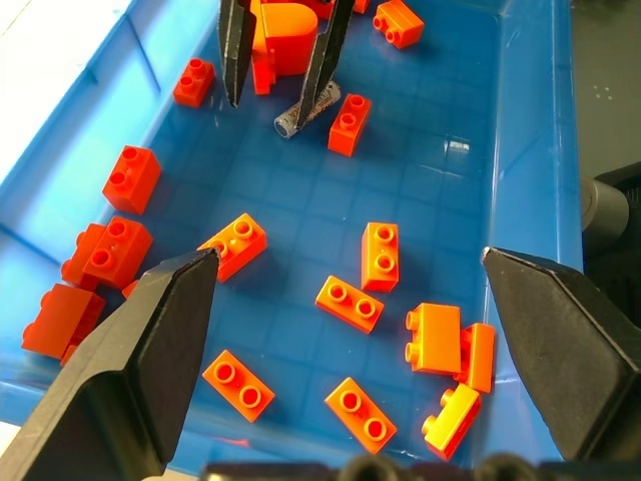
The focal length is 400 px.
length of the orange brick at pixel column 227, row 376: 2.8 centimeters
